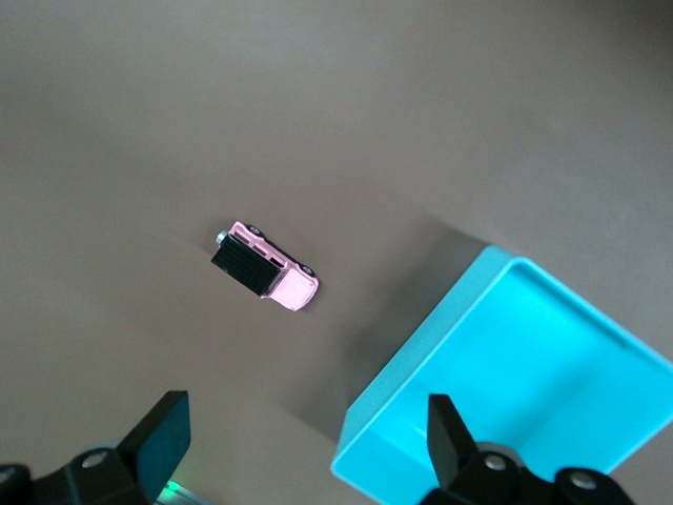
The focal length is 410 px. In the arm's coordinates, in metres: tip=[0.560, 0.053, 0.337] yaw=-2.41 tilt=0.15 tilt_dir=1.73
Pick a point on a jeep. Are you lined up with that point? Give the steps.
Jeep: pixel (264, 271)
Going straight down, the gripper lands at: (350, 235)
Error right in the image ~ -0.096 m
Error up in the image ~ -0.033 m
Image right, in the arm's axes = (cos(yaw), sin(yaw)) = (cos(-2.41), sin(-2.41)) = (-0.744, -0.668)
Image up, in the arm's axes = (-sin(yaw), cos(yaw)) = (0.668, -0.744)
Move = error right * image right + error up * image up = -0.096 * (-0.744, -0.668) + (-0.033) * (0.668, -0.744) = (0.049, 0.089) m
New position = tip + move = (0.560, 0.053) + (0.049, 0.089) = (0.609, 0.142) m
Length of the move = sqrt(0.049**2 + 0.089**2) = 0.102 m
Lined up (within 0.02 m)? 0.102 >= 0.02, so no
